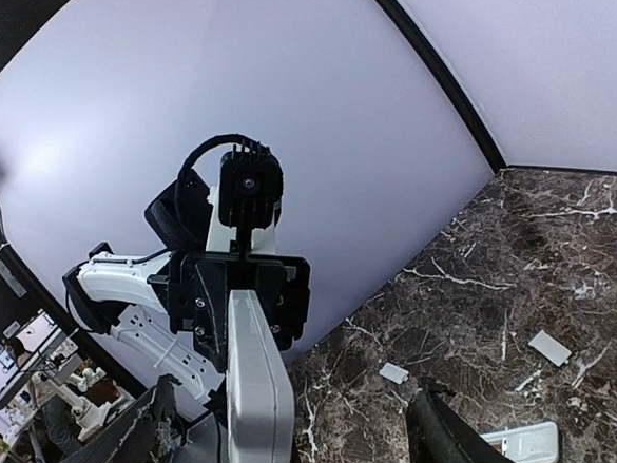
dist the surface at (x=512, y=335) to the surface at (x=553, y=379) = 10 cm
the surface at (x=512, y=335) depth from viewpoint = 42 cm
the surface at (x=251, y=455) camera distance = 8 cm
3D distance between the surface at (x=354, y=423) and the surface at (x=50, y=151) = 77 cm
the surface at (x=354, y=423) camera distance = 49 cm
